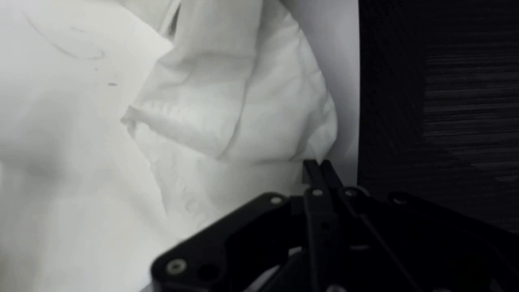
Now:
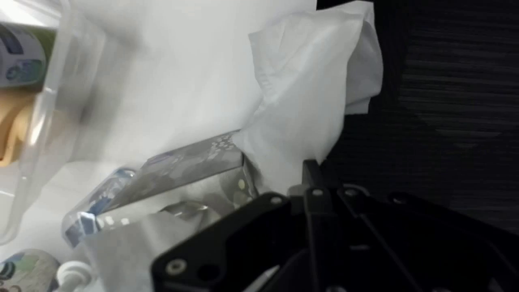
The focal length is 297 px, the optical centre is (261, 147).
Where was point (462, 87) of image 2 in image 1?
[493, 114]
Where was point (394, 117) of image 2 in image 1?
[421, 156]
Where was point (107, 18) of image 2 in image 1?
[4, 138]
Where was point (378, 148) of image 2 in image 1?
[408, 193]
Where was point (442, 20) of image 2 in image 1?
[459, 46]
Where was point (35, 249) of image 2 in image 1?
out of view
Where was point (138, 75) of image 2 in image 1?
[68, 223]
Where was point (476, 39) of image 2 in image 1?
[500, 61]
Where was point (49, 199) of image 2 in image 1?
out of view
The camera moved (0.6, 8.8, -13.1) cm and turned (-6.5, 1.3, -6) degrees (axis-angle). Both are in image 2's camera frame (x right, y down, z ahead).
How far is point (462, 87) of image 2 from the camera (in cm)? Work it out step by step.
Same point in image 1: (493, 114)
Lens distortion: small
With the camera's turn undone = (493, 114) rotated by (6.5, -1.3, 6) degrees = (489, 105)
Parallax in x = 489 − 462 = 27 px
Pixels from centre = 489 − 261 = 228 px
Depth = (focal length × move right − pixels from centre × move ahead) ÷ parallax = (297 × 0.6 − 228 × (-13.1)) ÷ 27 = (178.2 − (-2986.8)) ÷ 27 = 3165 ÷ 27 = 117.2 cm
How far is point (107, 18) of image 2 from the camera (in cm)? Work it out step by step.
Same point in image 1: (4, 138)
Lens distortion: small
With the camera's turn undone = (4, 138) rotated by (6.5, -1.3, 6) degrees = (-8, 75)
Parallax in x = -8 − 107 = -115 px
Pixels from centre = -8 − 261 = -269 px
Depth = (focal length × move right − pixels from centre × move ahead) ÷ parallax = (297 × 0.6 − (-269) × (-13.1)) ÷ (-115) = (178.2 − 3523.9) ÷ (-115) = -3345.7 ÷ (-115) = 29.1 cm
